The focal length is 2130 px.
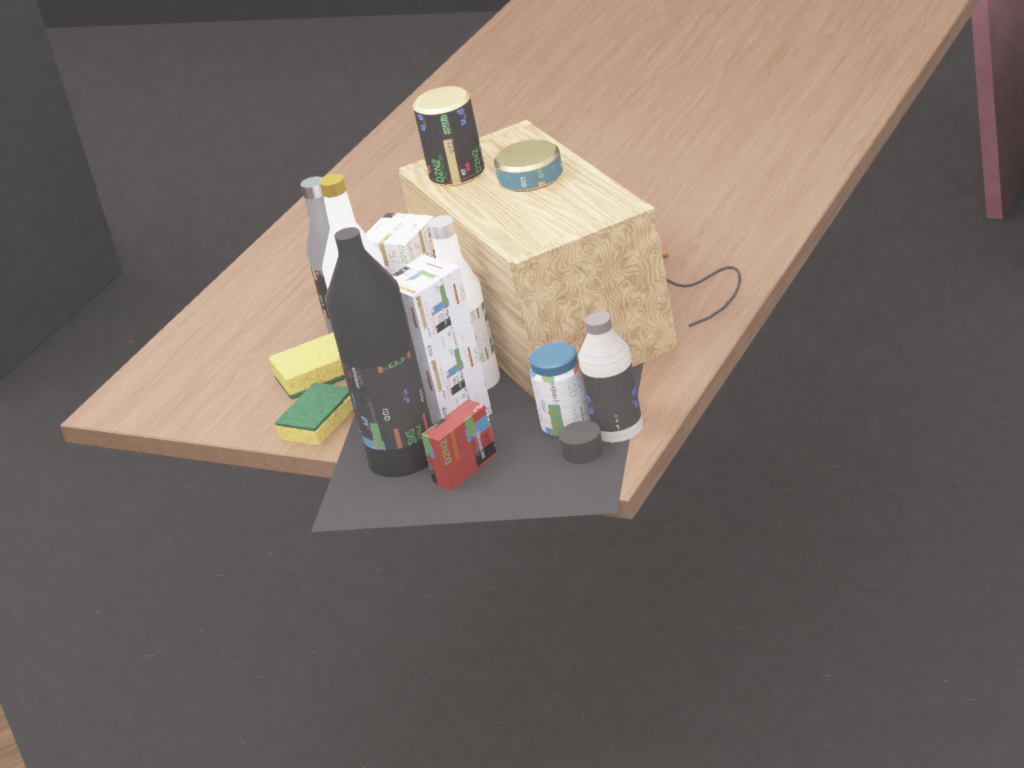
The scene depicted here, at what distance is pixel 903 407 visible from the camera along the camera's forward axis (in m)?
3.97

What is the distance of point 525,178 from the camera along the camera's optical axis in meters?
2.67

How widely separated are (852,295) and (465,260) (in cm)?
182.3

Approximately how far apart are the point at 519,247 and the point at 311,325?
45.9 cm

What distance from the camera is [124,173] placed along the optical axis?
5.53 meters

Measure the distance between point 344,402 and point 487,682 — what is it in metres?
0.97

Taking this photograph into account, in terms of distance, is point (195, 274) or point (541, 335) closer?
point (541, 335)

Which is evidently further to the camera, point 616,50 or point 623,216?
point 616,50

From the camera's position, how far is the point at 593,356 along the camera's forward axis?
2479 mm

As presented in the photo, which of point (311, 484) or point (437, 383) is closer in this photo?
point (437, 383)

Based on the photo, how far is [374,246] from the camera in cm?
263.3

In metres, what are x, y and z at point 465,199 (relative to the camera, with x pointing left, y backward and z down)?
(0.059, -2.698, -0.234)

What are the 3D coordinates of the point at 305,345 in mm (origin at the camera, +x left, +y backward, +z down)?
(272, -2800, -51)

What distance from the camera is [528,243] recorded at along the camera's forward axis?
256.7 cm

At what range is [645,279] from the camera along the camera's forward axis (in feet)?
8.60

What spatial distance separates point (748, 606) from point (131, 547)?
1223mm

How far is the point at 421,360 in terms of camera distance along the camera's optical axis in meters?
2.54
